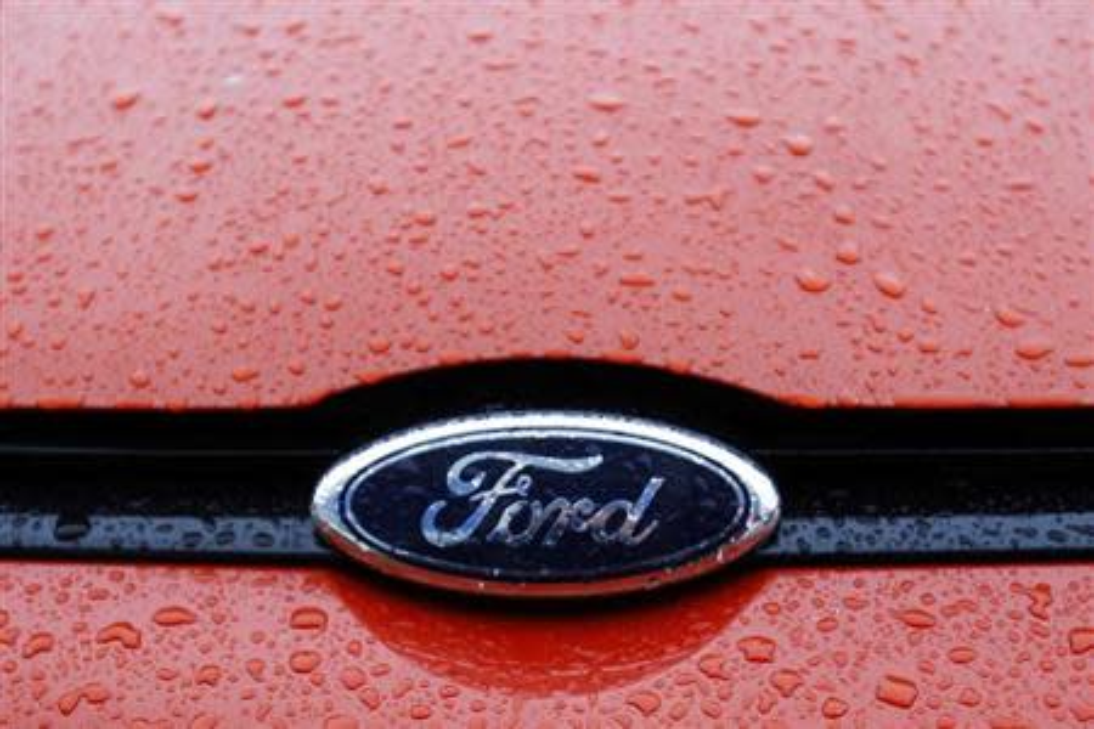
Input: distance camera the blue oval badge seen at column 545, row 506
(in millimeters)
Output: 772 millimeters
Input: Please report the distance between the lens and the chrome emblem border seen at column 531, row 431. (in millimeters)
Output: 774 millimeters
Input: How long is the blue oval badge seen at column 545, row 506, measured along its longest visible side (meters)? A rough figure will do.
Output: 0.14 meters
